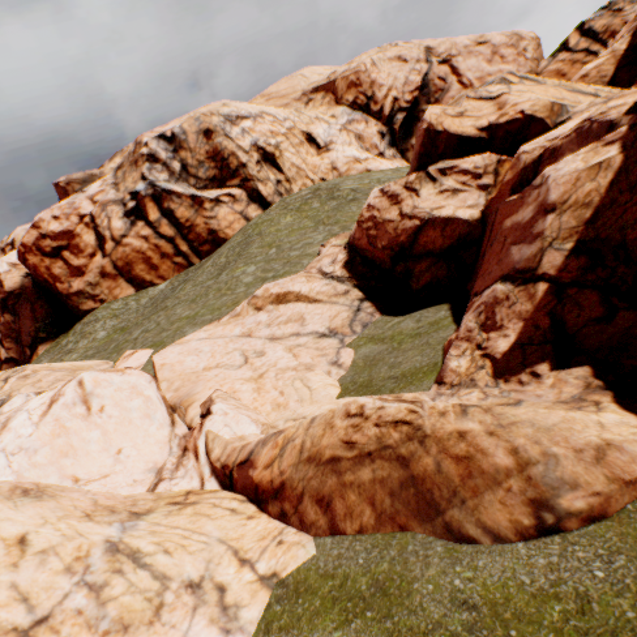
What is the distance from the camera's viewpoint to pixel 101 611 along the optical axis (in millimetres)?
5330

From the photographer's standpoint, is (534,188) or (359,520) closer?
(359,520)

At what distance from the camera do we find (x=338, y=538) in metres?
6.69

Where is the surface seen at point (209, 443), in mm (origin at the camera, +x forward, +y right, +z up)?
(9693, -2630, -3012)

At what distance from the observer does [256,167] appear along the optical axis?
143ft

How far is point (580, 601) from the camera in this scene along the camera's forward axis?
4.15 m

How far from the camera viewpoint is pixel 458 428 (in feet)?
20.6

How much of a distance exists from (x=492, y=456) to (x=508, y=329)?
3.91 metres

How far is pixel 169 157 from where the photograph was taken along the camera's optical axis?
43066mm

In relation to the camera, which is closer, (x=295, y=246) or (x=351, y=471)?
(x=351, y=471)

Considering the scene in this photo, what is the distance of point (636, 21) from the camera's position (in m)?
31.4

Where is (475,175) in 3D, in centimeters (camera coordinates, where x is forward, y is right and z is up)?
(1568, 554, 501)

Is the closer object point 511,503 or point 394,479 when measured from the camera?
point 511,503

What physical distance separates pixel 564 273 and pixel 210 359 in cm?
1066

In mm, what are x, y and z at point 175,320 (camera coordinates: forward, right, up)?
(24434, -8535, -168)

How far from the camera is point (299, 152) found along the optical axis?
4802 cm

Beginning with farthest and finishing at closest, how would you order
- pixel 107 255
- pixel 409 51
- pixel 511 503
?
pixel 409 51
pixel 107 255
pixel 511 503

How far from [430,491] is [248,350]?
10.0 m

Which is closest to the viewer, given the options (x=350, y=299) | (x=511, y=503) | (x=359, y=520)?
(x=511, y=503)

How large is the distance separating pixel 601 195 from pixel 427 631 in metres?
8.38

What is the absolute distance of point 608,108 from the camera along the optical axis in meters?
11.2

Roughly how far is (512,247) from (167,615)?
1013cm

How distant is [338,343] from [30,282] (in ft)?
154
